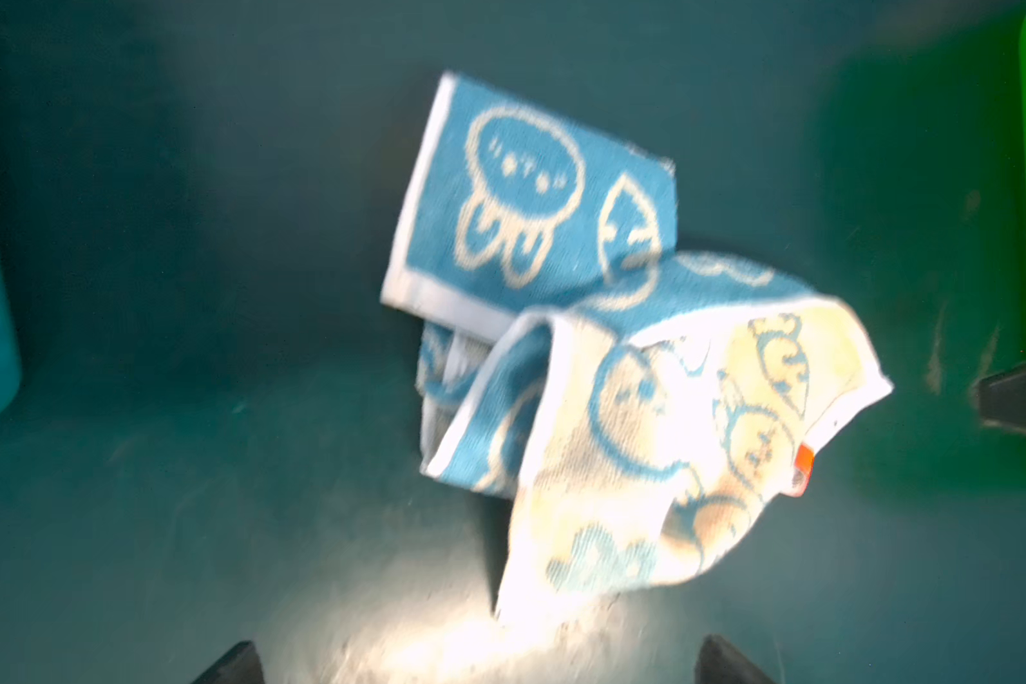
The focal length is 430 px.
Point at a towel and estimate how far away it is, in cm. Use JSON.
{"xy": [628, 399], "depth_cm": 15.3}
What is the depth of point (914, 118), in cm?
25.4
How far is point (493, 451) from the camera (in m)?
0.17
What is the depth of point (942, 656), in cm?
28.6
